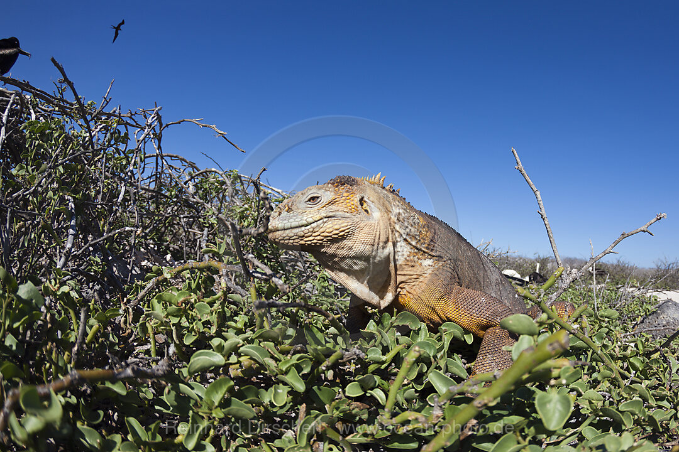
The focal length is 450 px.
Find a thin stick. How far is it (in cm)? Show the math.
Position in the image: (540, 204)
Opposite edges: (512, 147), (563, 265)
Span in pixels = √((563 − 512)² + (265 − 147)²) = 129 px
True span ≈ 18.8 cm
Distance from the camera = focal length × true span ÷ span in pixels = 450 × 18.8 ÷ 129 = 65.6 cm
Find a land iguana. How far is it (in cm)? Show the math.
Position in the image: (398, 262)
Opposite edges: (288, 198), (512, 339)
Span in pixels = √((512 − 288)² + (339 − 198)²) = 265 px
True span ≈ 38.9 cm
Distance from the camera = focal length × true span ÷ span in pixels = 450 × 38.9 ÷ 265 = 66.1 cm
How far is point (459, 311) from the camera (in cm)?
62.5
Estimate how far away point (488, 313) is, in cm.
61.0
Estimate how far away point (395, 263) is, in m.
0.680
